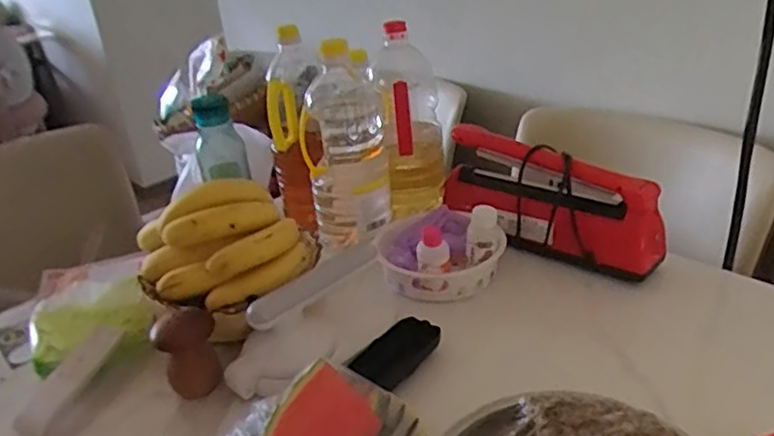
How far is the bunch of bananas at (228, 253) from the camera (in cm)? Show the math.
Endpoints: (139, 247), (318, 247)
Real size ~ 20.4 cm
Size in the image = 318 - 139 = 179 px
Focal length ~ 630 px
Distance = focal length * real size / size in the image = 630 * 20.4 / 179 = 71.8 cm
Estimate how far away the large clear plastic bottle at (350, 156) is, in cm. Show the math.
Endpoints: (335, 37), (350, 245)
Real size ~ 26.7 cm
Size in the image = sqrt((350 - 335)**2 + (245 - 37)**2) = 209 px
Distance = focal length * real size / size in the image = 630 * 26.7 / 209 = 80.5 cm
